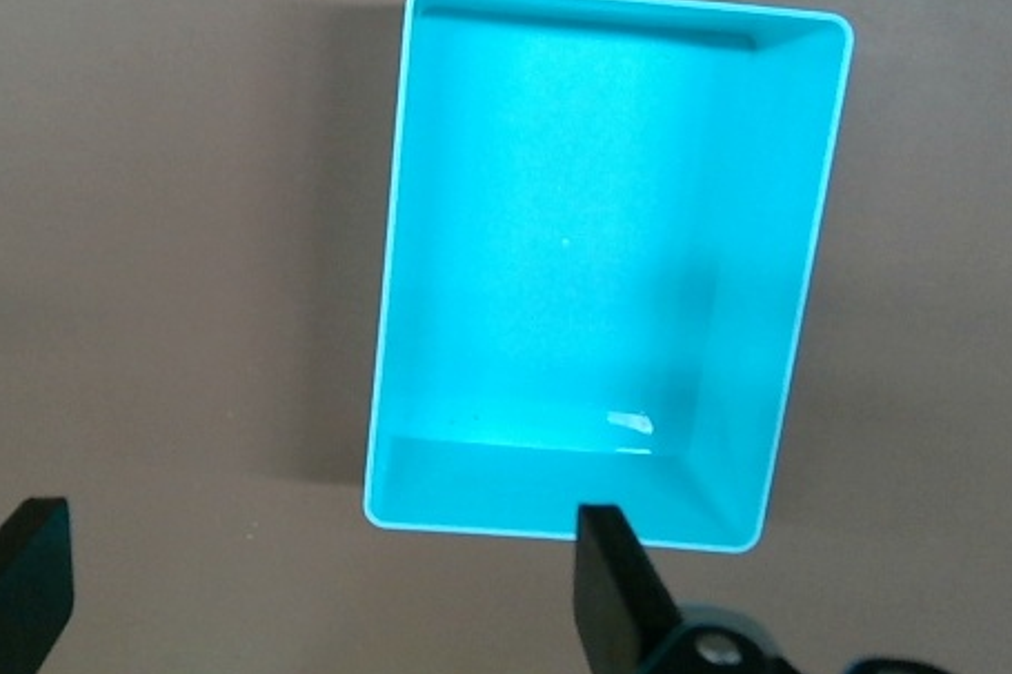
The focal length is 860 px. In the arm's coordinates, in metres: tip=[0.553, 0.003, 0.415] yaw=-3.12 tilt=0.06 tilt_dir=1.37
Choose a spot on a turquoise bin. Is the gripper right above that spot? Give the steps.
Turquoise bin: at (612, 161)
Where the gripper would land: (372, 193)
Gap right in the picture ≈ 0.160 m
Gap up in the picture ≈ 0.019 m
Picture right, in the arm's axes = (cos(yaw), sin(yaw)) = (cos(-3.12), sin(-3.12)) = (-1.000, -0.022)
Picture up, in the arm's axes = (-sin(yaw), cos(yaw)) = (0.022, -1.000)
Move = gap right * picture right + gap up * picture up = 0.160 * (-1.000, -0.022) + 0.019 * (0.022, -1.000) = (-0.160, -0.023) m
Goal = tip + move = (0.553, 0.003) + (-0.160, -0.023) = (0.393, -0.020) m
Length of the move = sqrt((-0.160)^2 + (-0.023)^2) = 0.162 m
Lined up (within 0.02 m)? 0.162 >= 0.02, so no
